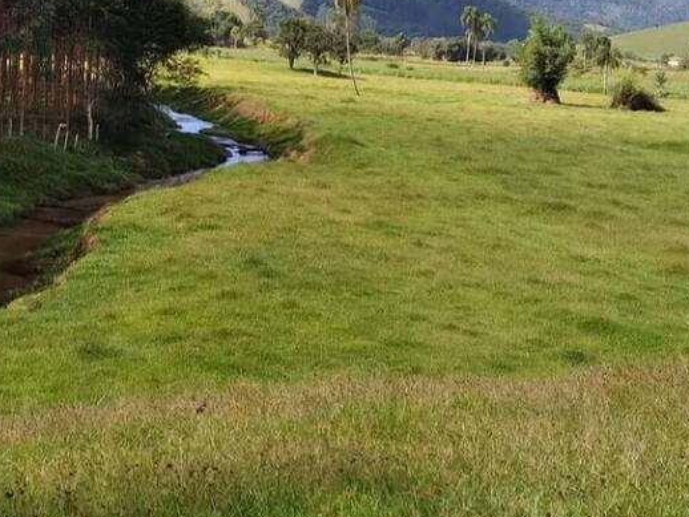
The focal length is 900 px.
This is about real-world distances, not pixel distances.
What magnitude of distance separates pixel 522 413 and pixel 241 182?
128 feet

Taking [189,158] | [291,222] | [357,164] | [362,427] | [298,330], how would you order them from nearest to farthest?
[362,427] → [298,330] → [291,222] → [357,164] → [189,158]

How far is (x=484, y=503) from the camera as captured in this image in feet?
22.5

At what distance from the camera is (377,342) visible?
23512 mm

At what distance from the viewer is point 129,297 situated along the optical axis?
27.0m

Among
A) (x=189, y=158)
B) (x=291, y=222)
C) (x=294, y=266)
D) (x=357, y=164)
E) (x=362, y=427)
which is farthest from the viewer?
(x=189, y=158)

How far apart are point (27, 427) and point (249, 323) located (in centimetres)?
1354

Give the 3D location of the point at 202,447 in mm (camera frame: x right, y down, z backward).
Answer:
(-1352, 1803, -8546)

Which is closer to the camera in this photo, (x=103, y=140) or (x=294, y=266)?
(x=294, y=266)

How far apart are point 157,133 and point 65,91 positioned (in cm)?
809

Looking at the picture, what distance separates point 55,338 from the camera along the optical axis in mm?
22774

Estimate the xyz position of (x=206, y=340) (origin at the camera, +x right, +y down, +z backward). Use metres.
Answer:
(-3.46, 2.07, -22.55)

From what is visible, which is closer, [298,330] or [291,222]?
[298,330]

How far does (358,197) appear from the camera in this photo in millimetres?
47028

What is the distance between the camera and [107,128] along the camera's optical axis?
7160cm

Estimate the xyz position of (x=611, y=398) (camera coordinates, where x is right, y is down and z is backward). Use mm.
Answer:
(3746, 1964, -12728)

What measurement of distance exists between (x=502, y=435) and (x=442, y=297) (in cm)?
1952

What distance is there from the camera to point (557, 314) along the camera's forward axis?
27502mm

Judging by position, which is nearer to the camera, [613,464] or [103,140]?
[613,464]

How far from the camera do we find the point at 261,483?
7218 mm

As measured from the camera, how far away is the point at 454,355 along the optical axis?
899 inches

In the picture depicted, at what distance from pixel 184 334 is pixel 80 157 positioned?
42.3 meters

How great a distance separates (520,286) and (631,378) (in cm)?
1595
